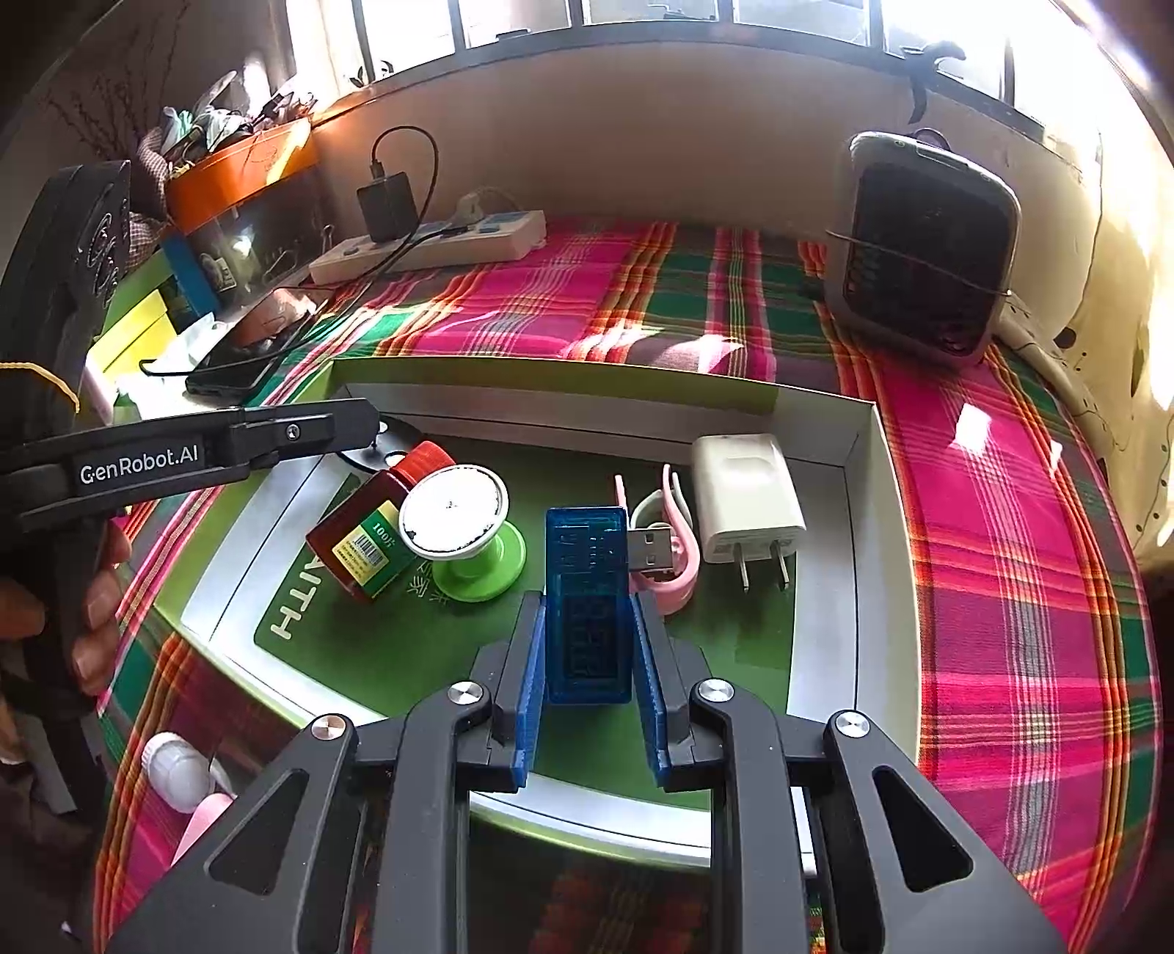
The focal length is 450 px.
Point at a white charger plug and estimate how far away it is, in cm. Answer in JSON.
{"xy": [748, 505], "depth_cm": 13.3}
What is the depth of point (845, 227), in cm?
19.2
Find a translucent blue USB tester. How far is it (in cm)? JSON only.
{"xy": [588, 607], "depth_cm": 11.9}
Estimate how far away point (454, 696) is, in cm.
7.7
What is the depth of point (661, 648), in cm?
9.4
